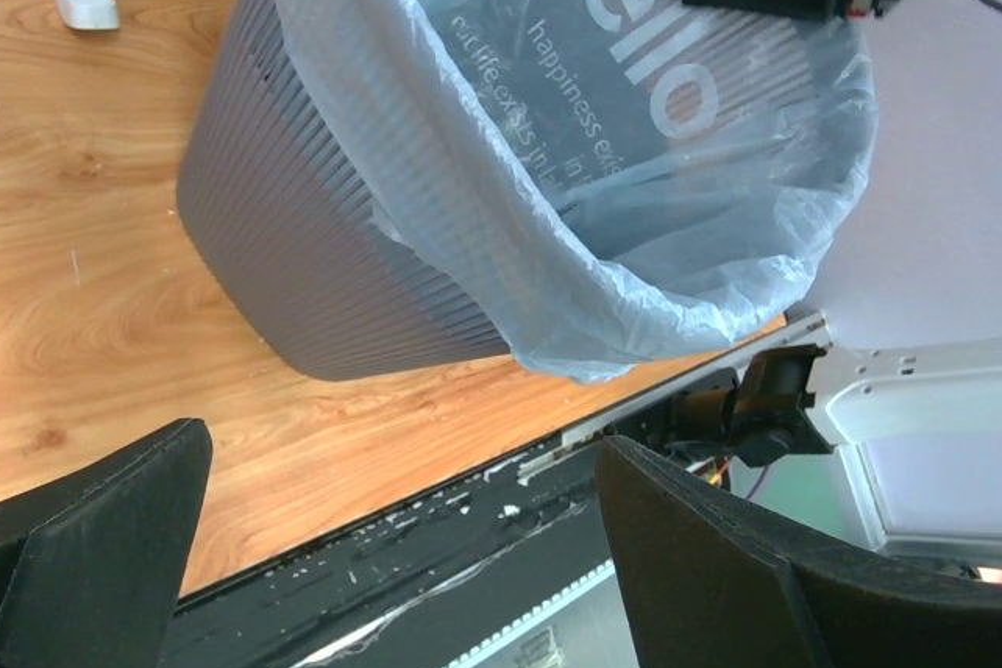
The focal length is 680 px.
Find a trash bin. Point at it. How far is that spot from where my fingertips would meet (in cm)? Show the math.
Where the fingertips would meet: at (400, 443), depth: about 14.9 cm
Trash bin: at (330, 250), depth: about 30.1 cm
Ahead = object depth - fingertip depth = 30.1 - 14.9 = 15.2 cm
Right of the fingertips: about -3.2 cm
Down from the fingertips: about -6.7 cm
Straight-line distance = sqrt(ahead^2 + right^2 + down^2) = sqrt(15.2^2 + (-3.2)^2 + (-6.7)^2) = 16.9 cm
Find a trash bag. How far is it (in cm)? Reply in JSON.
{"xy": [604, 141], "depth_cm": 37.2}
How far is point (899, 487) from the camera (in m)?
0.792
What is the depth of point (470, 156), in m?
0.189
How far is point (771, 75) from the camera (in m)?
0.316
